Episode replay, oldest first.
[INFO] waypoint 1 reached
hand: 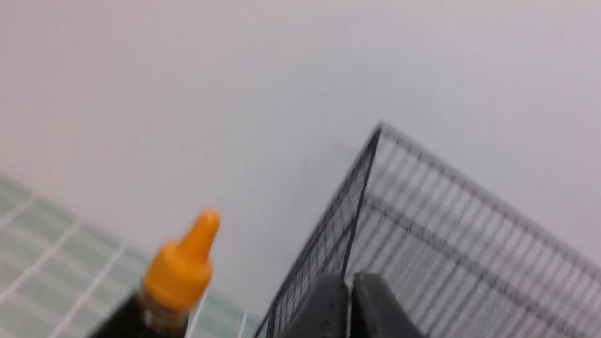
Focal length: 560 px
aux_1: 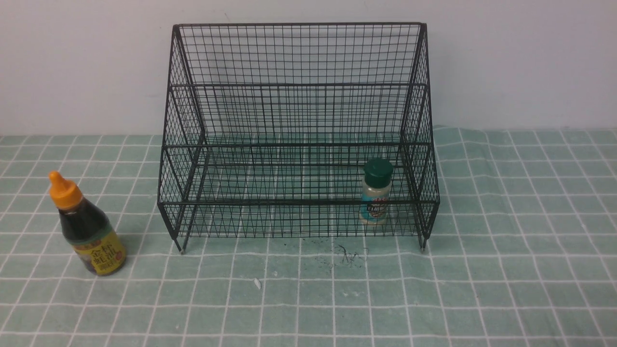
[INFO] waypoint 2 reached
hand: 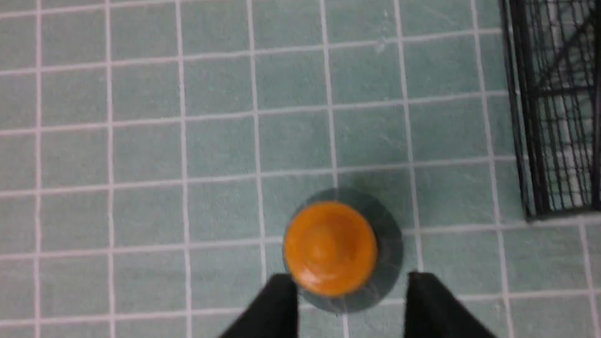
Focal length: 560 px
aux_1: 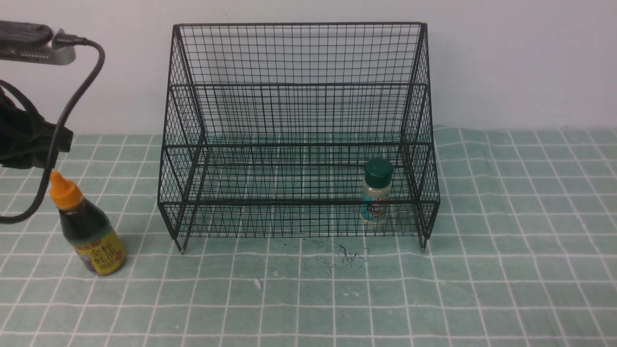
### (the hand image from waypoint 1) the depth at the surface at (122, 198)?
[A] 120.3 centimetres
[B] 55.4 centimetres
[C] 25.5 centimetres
B

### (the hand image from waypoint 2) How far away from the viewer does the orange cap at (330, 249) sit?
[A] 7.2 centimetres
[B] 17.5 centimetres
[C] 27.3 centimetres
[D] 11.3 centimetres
B

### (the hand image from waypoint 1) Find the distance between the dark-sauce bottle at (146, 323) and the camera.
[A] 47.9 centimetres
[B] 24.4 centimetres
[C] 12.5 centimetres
B

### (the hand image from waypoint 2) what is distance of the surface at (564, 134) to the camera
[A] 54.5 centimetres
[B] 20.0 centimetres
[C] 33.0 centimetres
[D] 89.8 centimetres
C

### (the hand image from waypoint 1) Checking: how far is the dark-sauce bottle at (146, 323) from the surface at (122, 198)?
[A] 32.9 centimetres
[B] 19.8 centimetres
A

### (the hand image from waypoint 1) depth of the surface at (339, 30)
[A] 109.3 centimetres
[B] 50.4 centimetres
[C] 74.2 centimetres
B

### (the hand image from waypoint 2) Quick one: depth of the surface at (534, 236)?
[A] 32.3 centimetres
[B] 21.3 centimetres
A

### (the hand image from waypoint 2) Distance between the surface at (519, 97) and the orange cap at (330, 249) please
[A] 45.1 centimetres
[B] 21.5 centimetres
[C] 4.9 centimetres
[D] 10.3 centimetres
B

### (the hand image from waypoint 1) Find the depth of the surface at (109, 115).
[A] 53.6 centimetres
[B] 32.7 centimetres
A

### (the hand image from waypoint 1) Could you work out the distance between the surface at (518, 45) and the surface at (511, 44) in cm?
0.6 centimetres

